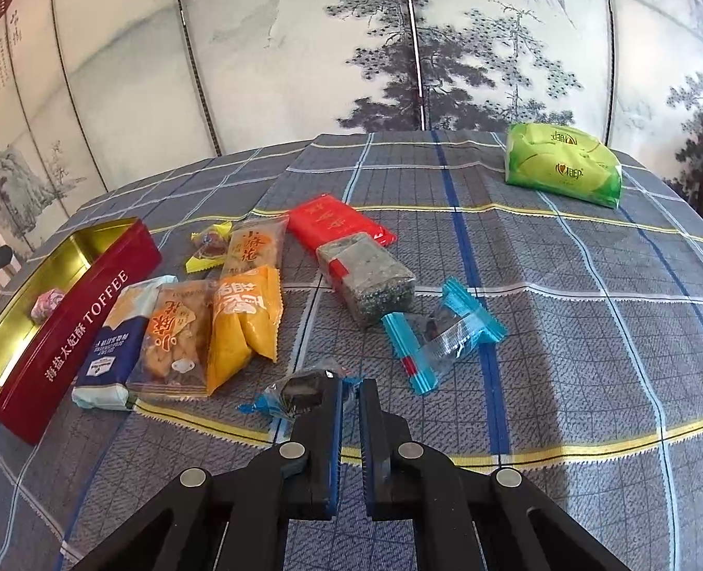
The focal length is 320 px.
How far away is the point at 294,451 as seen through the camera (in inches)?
2.65

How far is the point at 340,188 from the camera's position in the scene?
33.7 cm

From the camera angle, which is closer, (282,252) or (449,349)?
(449,349)

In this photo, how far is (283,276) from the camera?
0.232 m

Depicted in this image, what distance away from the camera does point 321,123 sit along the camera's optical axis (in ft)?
2.109

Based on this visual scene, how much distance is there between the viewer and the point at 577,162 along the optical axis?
0.824ft

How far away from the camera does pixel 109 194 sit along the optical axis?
0.610 metres

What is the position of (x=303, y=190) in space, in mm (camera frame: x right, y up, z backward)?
(-53, 108, -349)

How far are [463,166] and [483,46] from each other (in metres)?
0.388

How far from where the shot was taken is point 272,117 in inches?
25.40

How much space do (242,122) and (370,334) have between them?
69.1 cm

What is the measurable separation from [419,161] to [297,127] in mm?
405

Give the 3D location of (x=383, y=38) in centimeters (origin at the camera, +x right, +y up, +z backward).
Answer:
(6.4, 49.3, -49.2)

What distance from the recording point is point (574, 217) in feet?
0.811

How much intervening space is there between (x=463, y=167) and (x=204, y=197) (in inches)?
13.37

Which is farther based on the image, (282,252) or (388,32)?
(388,32)

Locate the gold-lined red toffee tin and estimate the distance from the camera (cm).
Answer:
[87, 311], 19.8 cm

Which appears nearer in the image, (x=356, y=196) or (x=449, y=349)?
(x=449, y=349)

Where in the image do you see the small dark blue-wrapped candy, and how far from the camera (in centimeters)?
[302, 392], 13.0 centimeters
